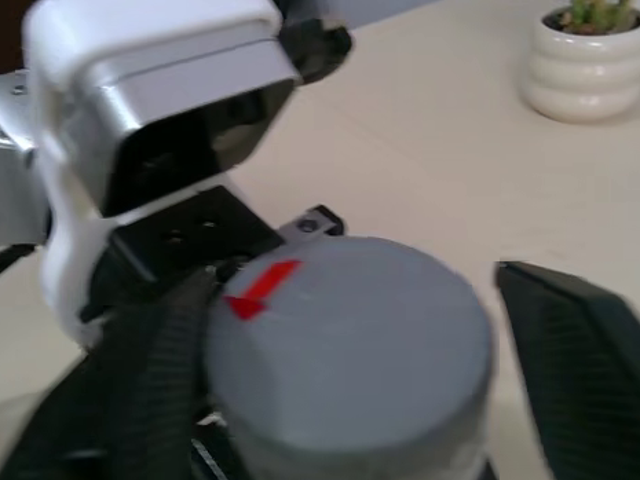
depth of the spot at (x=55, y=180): 12.3 centimetres.
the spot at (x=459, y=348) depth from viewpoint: 8.3 centimetres.
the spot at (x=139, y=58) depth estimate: 9.5 centimetres.
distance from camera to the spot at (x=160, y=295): 8.1 centimetres.
